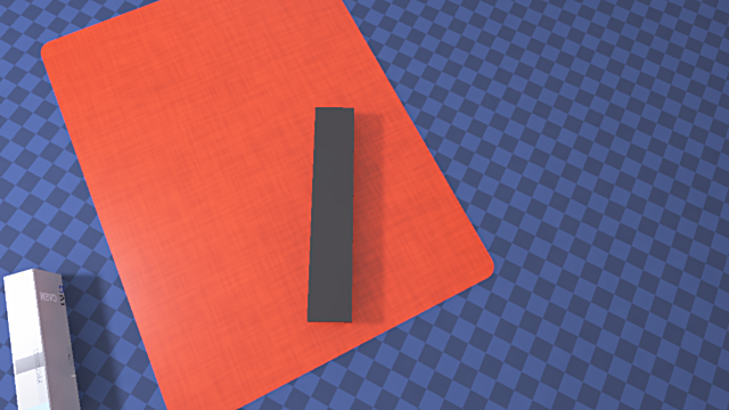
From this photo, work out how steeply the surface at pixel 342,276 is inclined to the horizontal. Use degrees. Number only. 0
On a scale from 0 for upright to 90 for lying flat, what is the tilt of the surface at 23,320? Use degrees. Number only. 90
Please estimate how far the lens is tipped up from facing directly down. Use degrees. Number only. 16
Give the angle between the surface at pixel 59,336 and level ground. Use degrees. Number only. 90
